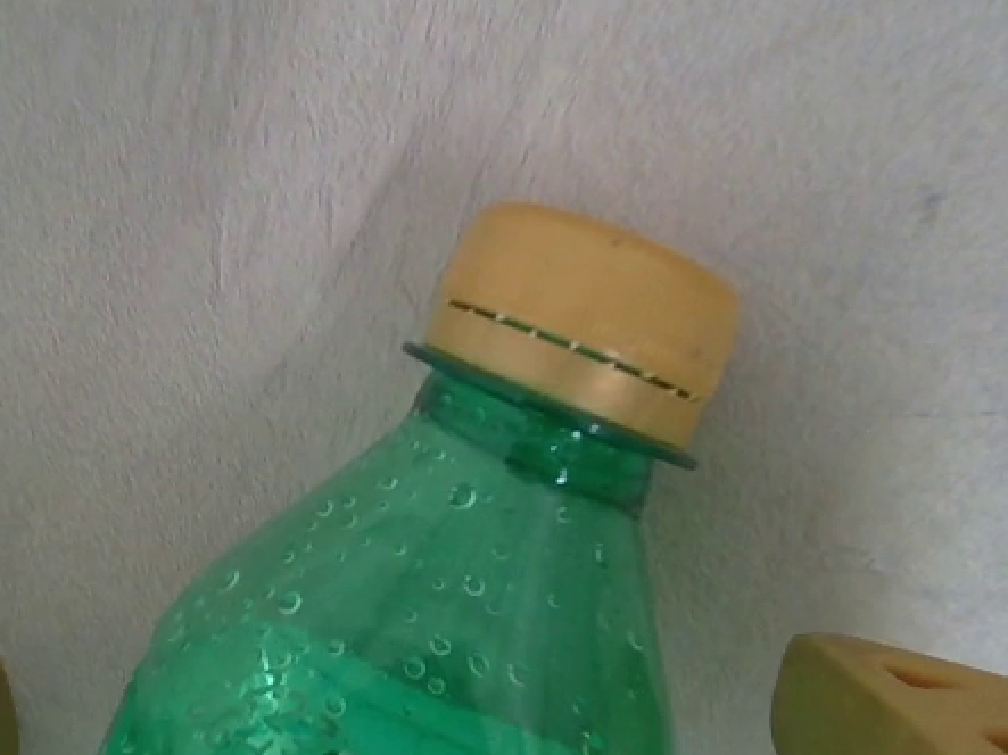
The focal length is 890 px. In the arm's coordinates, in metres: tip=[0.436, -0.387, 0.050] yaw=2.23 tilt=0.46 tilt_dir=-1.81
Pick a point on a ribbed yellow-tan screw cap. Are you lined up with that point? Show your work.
Ribbed yellow-tan screw cap: at (581, 321)
Spot straight below the gripper: (385, 679)
Error right in the image ~ 0.019 m
Error up in the image ~ 0.040 m
Image right, in the arm's axes = (cos(yaw), sin(yaw)) = (cos(2.23), sin(2.23)) = (-0.612, 0.790)
Image up, in the arm's axes = (-sin(yaw), cos(yaw)) = (-0.790, -0.612)
Move = error right * image right + error up * image up = 0.019 * (-0.612, 0.790) + 0.040 * (-0.790, -0.612) = (-0.043, -0.009) m
New position = tip + move = (0.436, -0.387) + (-0.043, -0.009) = (0.393, -0.396) m
Distance to move = sqrt((-0.043)**2 + (-0.009)**2) = 0.044 m
Lined up (within 0.02 m)? 0.044 >= 0.02, so no
